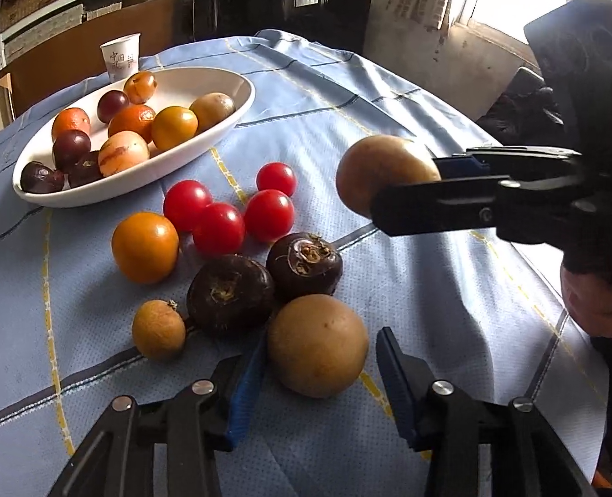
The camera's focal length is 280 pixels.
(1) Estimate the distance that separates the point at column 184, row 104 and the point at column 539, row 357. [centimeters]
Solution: It's about 40.4 cm.
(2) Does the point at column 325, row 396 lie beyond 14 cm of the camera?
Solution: No.
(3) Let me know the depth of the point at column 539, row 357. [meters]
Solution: It's about 0.128 m away.
